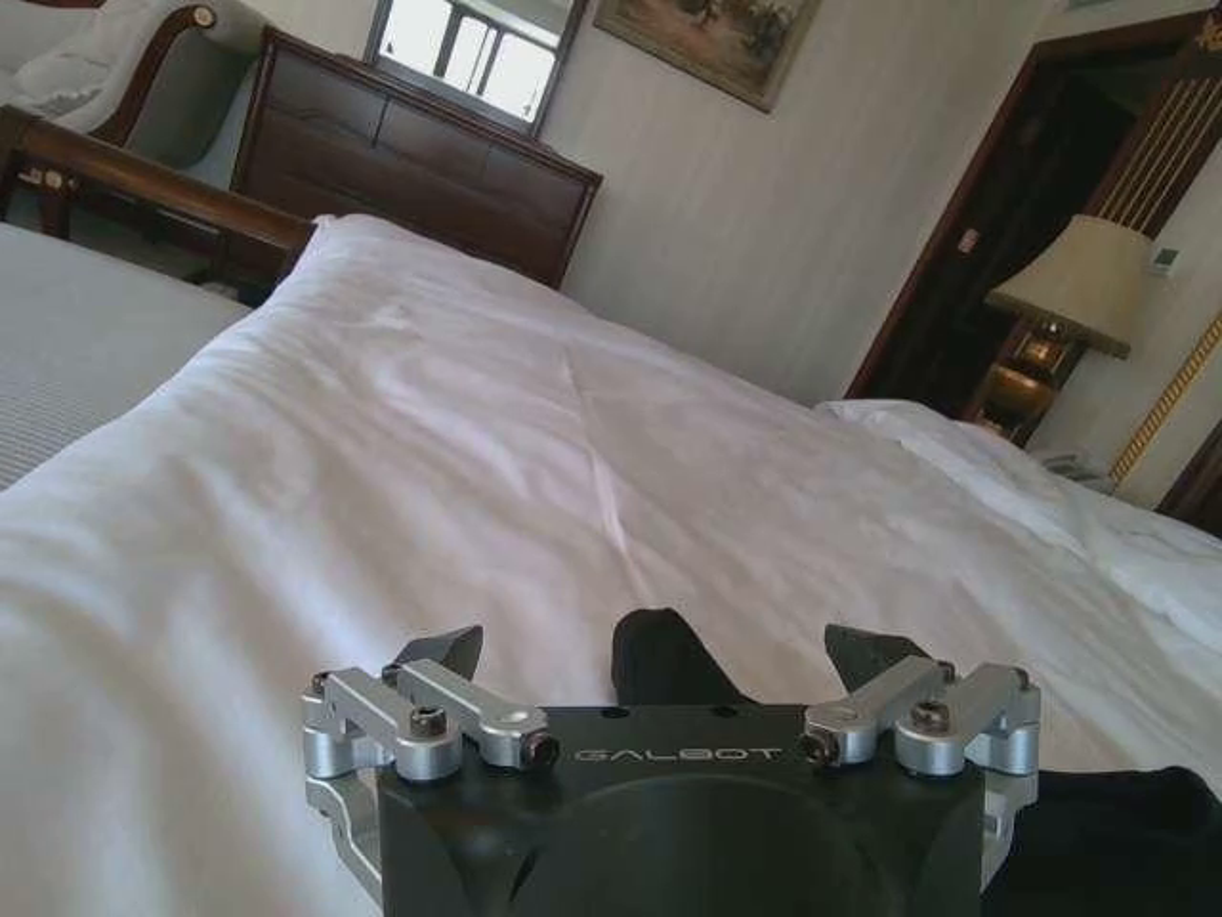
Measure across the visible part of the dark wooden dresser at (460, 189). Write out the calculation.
Real span ≈ 112.4 cm
Opposite edges: (250, 109), (576, 234)
Span in pixels = √((576 - 250)² + (234 - 109)²) = 349 px
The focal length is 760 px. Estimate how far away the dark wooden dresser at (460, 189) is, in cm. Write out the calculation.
Distance from the camera = focal length · real span / span in pixels = 760 · 112.4 / 349 = 244.8 cm
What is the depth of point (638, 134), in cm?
306.7
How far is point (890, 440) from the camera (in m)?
1.514
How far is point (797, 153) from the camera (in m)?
3.201
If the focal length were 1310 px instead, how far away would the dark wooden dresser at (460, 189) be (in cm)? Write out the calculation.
Distance from the camera = focal length · real span / span in pixels = 1310 · 112.4 / 349 = 421.9 cm
